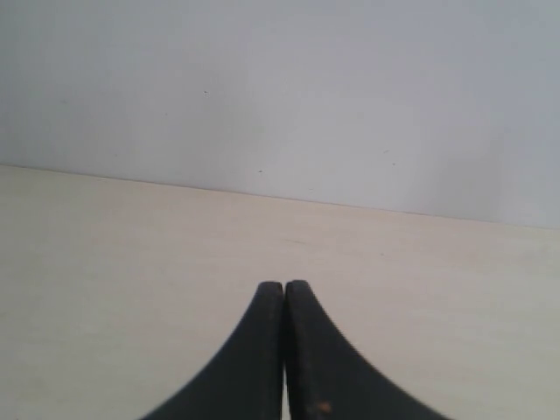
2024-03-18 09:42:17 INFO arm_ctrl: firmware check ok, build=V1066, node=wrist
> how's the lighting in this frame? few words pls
dim and soft, no harsh glare
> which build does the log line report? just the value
V1066
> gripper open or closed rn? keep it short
closed, or very nearly
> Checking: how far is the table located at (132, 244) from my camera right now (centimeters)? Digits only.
56.0
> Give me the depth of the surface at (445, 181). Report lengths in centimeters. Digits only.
68.7
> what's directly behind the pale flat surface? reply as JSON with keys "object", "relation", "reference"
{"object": "plain grey-white wall", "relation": "behind", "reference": "pale flat surface"}
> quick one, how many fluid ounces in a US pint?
16 fl oz
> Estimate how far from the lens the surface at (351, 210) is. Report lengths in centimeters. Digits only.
70.3
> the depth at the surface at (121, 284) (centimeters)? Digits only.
48.1
